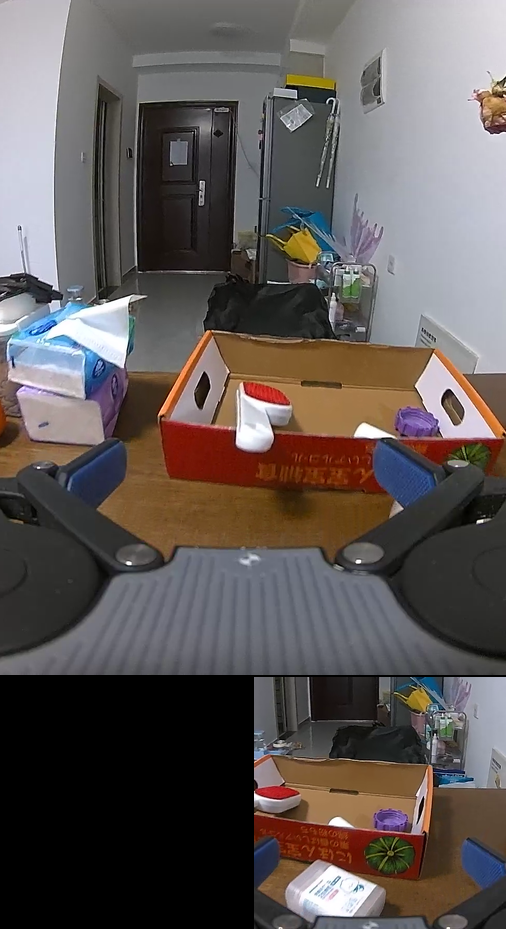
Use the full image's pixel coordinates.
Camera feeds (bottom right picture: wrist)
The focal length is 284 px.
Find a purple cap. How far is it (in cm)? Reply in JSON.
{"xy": [389, 820], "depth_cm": 42.6}
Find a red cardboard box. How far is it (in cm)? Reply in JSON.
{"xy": [313, 846], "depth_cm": 33.7}
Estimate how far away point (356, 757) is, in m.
1.55
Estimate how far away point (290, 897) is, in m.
0.26
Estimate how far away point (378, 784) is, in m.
0.54
